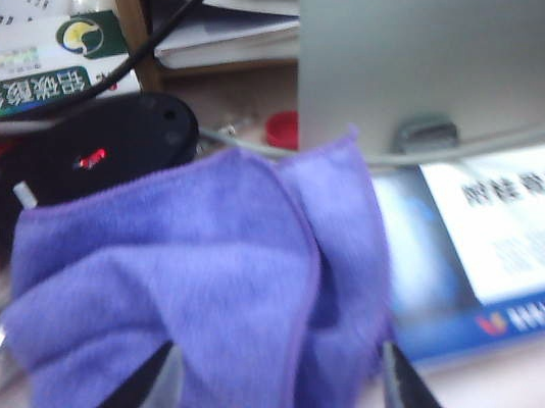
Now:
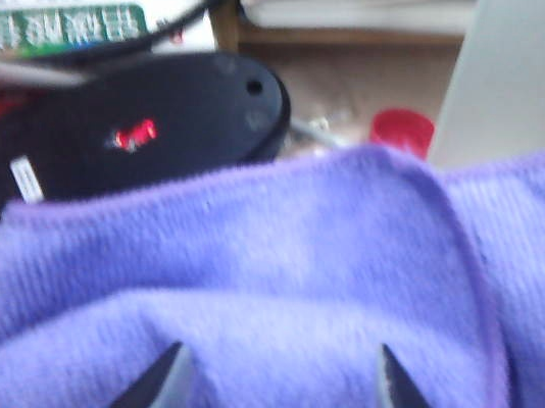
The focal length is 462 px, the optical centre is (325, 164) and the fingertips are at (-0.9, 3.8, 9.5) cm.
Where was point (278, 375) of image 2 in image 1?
[189, 282]
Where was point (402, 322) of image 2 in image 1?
[263, 246]
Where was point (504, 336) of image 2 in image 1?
[317, 243]
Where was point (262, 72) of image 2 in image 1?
[175, 104]
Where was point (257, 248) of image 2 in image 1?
[180, 218]
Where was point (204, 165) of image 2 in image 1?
[141, 171]
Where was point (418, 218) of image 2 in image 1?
[265, 188]
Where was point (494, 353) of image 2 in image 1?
[312, 253]
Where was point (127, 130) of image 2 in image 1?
[86, 155]
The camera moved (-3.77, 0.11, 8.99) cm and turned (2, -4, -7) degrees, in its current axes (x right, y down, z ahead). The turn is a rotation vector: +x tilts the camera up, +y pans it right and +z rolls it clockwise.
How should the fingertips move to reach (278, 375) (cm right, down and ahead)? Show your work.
In image 1: (189, 282)
Lens distortion: small
With the camera's turn undone = (189, 282) rotated by (-2, 4, 7) degrees = (208, 281)
Parallax in y = 281 − 375 = -94 px
Pixels from centre = 281 − 164 = 117 px
Depth = (focal length × move down − pixels from centre × move ahead) ÷ parallax = (462 × 0.11 − 117 × 8.99) ÷ (-94) = (50.82 − 1051.83) ÷ (-94) = -1001.01 ÷ (-94) = 10.6 cm
Right of the camera = (x − centre x) × depth ÷ focal length = (278 − 325) × 10.6 ÷ 462 = -1.1 cm
Down from the camera = (y − centre y) × depth ÷ focal length = (375 − 164) × 10.6 ÷ 462 = 4.8 cm
From the fingertips = (right, down, depth) − fingertips = (-1.1, 4.8, 10.6) − (-0.9, 3.8, 9.5) = (-0.2, 1.0, 1.1) cm
Between the fingers? maybe
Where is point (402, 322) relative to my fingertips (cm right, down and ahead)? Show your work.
In image 1: (263, 246)
Lens distortion: small
With the camera's turn undone = (263, 246) rotated by (-2, 4, 7) degrees = (285, 256)
Parallax in x = 285 − 402 = -117 px
Pixels from centre = 285 − 325 = -40 px
Depth = (focal length × move right − pixels from centre × move ahead) ÷ parallax = (462 × (-3.77) − (-40) × 8.99) ÷ (-117) = (-1741.74 − (-359.6)) ÷ (-117) = -1382.14 ÷ (-117) = 11.8 cm
Right of the camera = (x − centre x) × depth ÷ focal length = (402 − 325) × 11.8 ÷ 462 = 2.0 cm
Down from the camera = (y − centre y) × depth ÷ focal length = (322 − 164) × 11.8 ÷ 462 = 4.0 cm
From the fingertips = (right, down, depth) − fingertips = (2.0, 4.0, 11.8) − (-0.9, 3.8, 9.5) = (2.9, 0.2, 2.3) cm
Between the fingers? no
